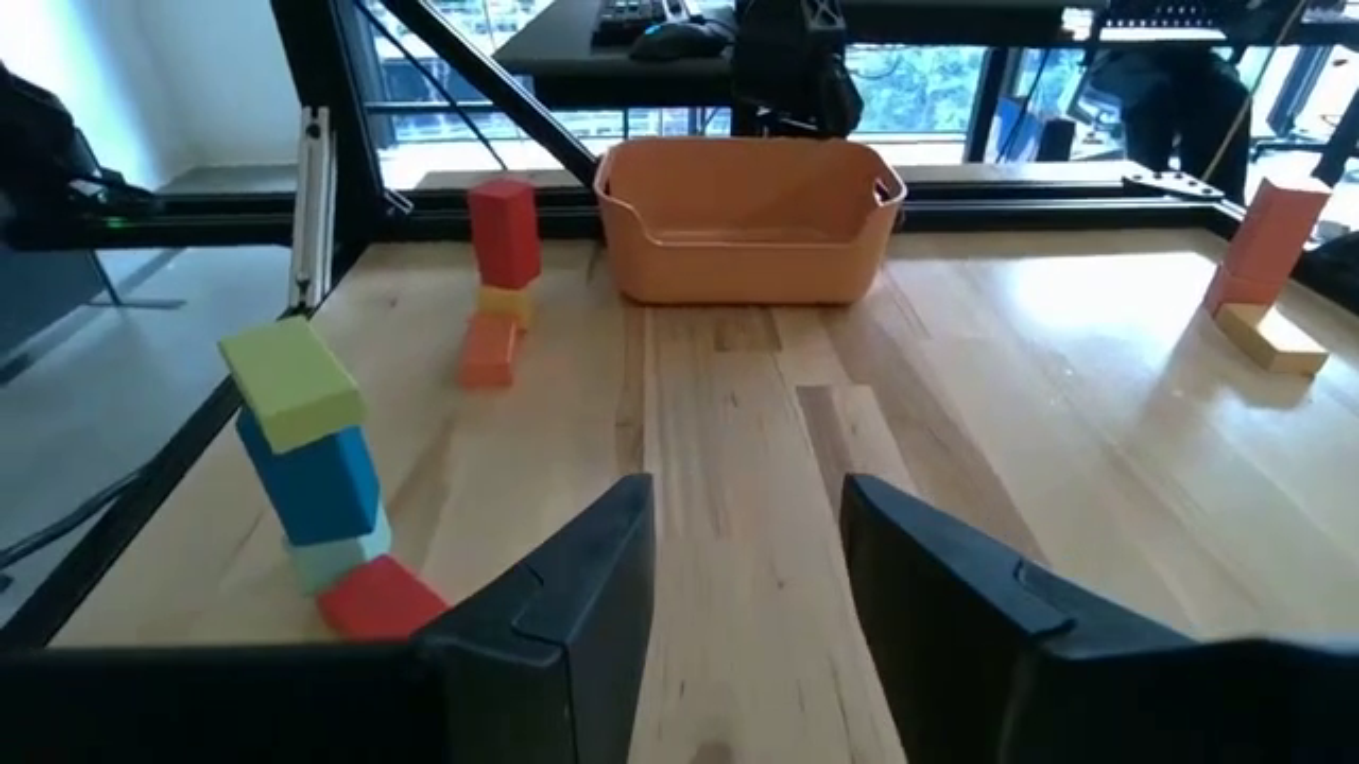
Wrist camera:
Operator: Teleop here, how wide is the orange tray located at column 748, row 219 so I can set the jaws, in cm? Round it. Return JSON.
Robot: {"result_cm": 19}
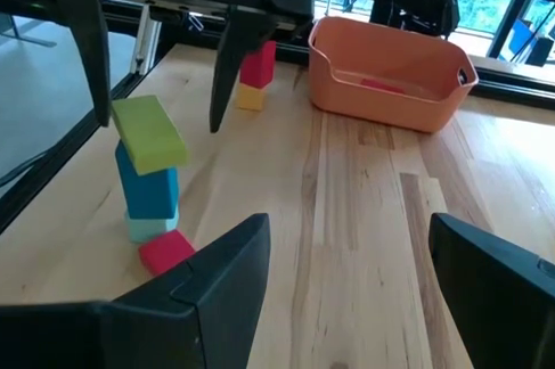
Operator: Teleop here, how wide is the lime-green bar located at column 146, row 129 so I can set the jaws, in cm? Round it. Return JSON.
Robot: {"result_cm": 3}
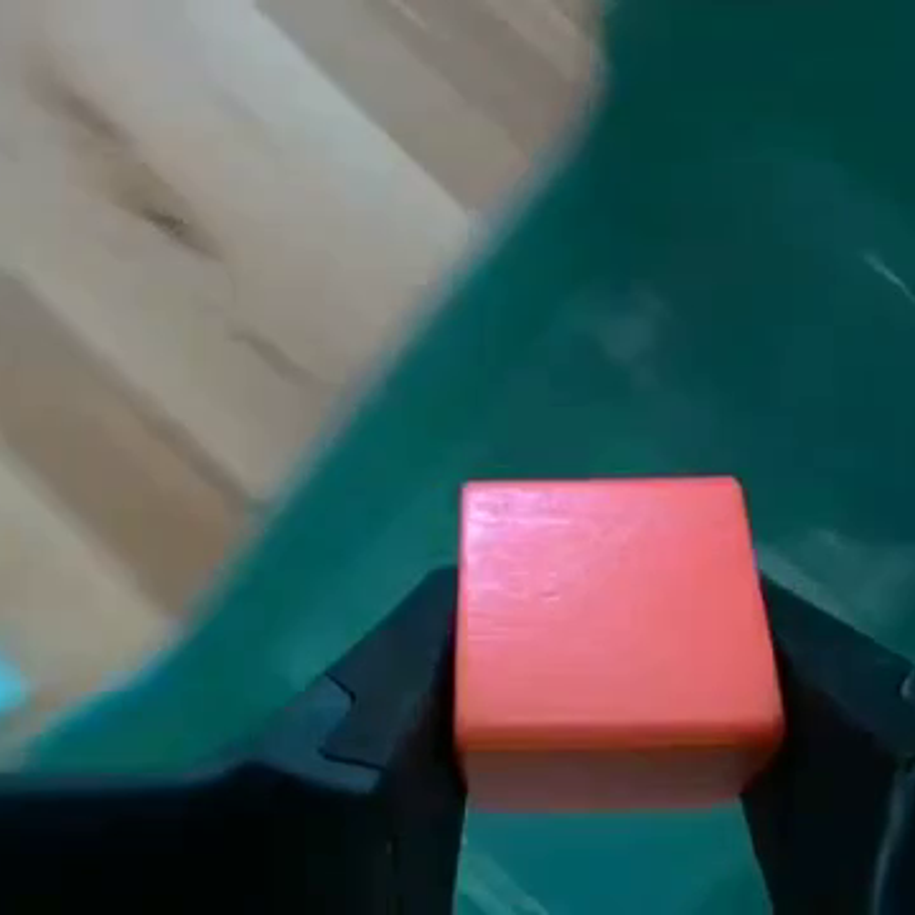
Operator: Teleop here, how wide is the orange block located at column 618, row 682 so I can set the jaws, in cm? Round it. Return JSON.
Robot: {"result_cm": 3}
